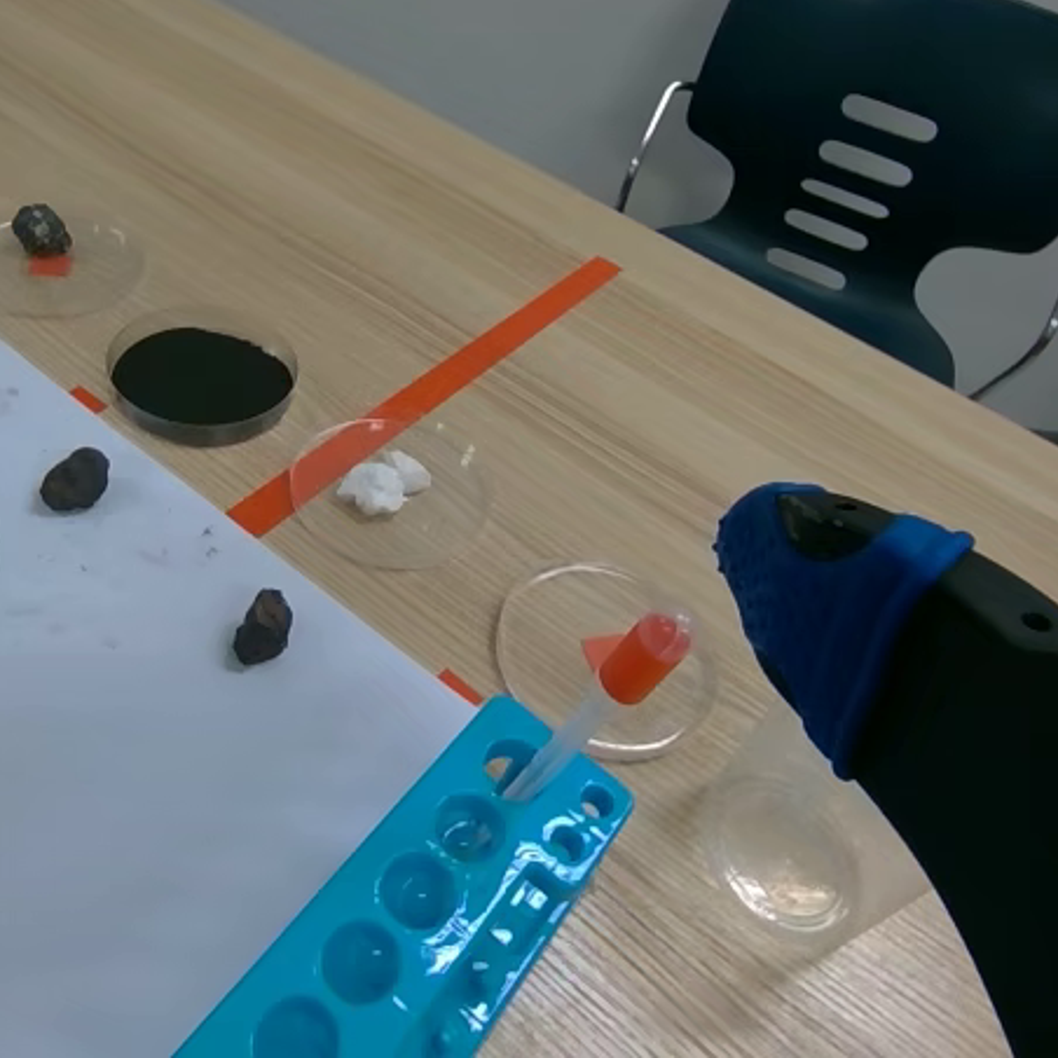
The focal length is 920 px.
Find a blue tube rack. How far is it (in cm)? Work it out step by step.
Position in the image: (408, 953)
Edge pixels: (340, 868), (499, 1010)
Apparent span = sqrt((499 - 340)^2 + (1010 - 868)^2) = 213 px
Real span: about 5.4 cm
Depth = focal length * real span / apparent span = 920 * 5.4 / 213 = 23.3 cm
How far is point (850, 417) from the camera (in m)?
0.535
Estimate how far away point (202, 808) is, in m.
0.309
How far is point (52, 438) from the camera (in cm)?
40.4
